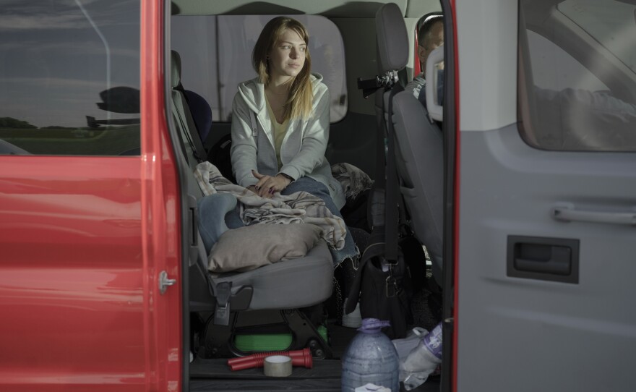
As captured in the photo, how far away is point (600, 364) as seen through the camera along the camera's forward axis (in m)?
2.15

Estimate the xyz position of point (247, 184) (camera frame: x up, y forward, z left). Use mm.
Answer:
(55, 3754, 328)

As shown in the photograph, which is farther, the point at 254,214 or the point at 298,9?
the point at 298,9

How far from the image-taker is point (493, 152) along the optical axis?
88.5 inches

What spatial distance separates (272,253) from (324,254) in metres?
0.21

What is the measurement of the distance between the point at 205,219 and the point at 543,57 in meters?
1.50

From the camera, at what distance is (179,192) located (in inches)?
96.0

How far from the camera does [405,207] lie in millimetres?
3385

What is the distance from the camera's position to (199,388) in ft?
9.22

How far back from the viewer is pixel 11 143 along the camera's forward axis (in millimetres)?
2379

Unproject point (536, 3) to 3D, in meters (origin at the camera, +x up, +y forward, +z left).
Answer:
(0.55, 2.31, -0.63)

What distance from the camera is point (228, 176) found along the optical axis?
4.30 metres

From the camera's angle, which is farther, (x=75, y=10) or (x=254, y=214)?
(x=254, y=214)

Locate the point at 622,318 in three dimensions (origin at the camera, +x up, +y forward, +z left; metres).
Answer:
(-0.32, 2.12, -0.80)

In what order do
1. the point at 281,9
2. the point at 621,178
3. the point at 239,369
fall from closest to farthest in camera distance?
the point at 621,178 → the point at 239,369 → the point at 281,9

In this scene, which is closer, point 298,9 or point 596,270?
point 596,270

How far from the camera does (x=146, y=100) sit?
234 centimetres

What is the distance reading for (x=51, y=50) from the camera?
7.68 feet

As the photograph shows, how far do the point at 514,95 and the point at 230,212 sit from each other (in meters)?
1.50

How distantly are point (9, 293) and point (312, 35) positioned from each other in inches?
99.8

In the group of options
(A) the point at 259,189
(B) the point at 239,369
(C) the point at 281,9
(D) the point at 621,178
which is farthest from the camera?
(C) the point at 281,9

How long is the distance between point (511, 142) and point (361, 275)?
1069 millimetres

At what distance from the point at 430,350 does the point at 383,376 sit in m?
0.19
